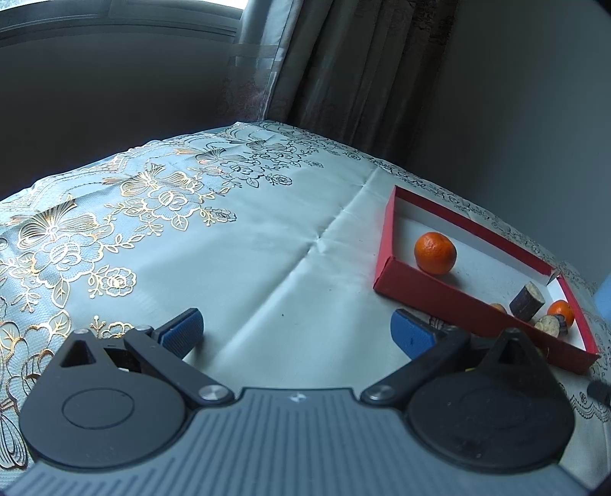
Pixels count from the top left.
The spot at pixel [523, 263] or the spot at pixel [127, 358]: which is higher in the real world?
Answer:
the spot at pixel [127, 358]
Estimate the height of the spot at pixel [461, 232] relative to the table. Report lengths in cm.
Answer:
about 1.6 centimeters
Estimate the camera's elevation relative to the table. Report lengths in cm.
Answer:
about 13.8 centimeters
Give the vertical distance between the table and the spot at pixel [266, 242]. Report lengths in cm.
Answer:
about 0.0 centimeters
